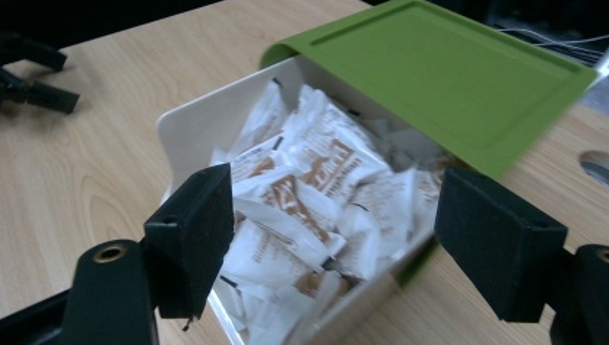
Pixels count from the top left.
Distance from camera to the point at (102,192): does it exceed 10 centimeters? -> Yes.
the point at (475,258) vs the point at (18,275), which is further away -> The point at (18,275).
what is distance of the point at (88,81) to the camera -> 39.0 centimeters.
Between the point at (475,258) and the point at (154,19), what's the distance? -> 62.1 centimeters.
distance camera the point at (154,19) -> 54.2 centimeters.
Could you estimate how far the point at (357,214) is from the camera? -> 17.0 centimeters.
Work out how far the point at (206,323) is from the camera's viewpoint. -> 20.7 centimeters.
